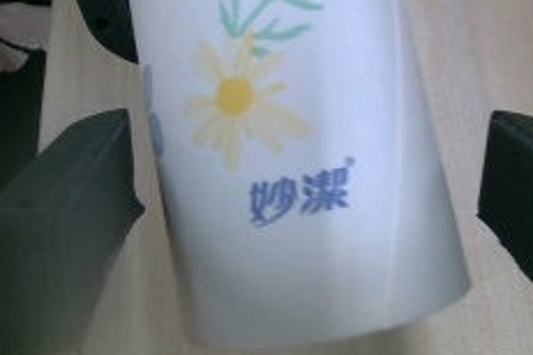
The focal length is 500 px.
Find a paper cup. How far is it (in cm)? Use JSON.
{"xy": [314, 240], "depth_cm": 7.0}
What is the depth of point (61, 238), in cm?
6.4
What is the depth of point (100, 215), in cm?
7.7
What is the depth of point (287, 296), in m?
0.070
